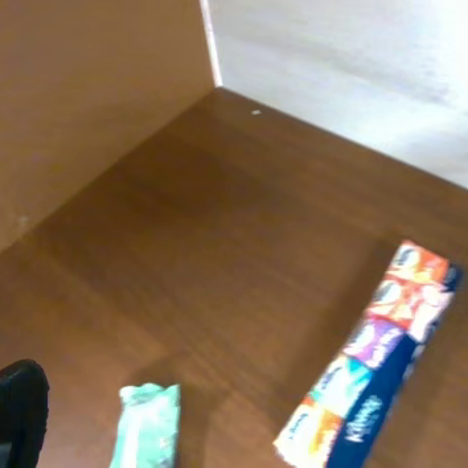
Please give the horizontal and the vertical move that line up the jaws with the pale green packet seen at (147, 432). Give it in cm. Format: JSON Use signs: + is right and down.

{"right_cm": -13.3, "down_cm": 27.8}

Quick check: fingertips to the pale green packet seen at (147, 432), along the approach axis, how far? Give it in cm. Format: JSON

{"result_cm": 20.8}

